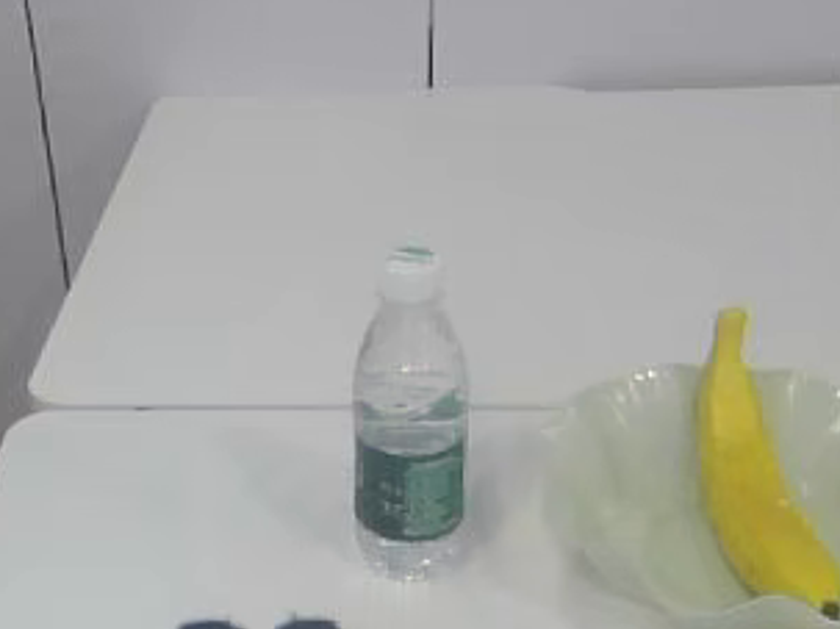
- Please work out how wide the bottle is.
A) 2.1 inches
B) 3.9 inches
- A
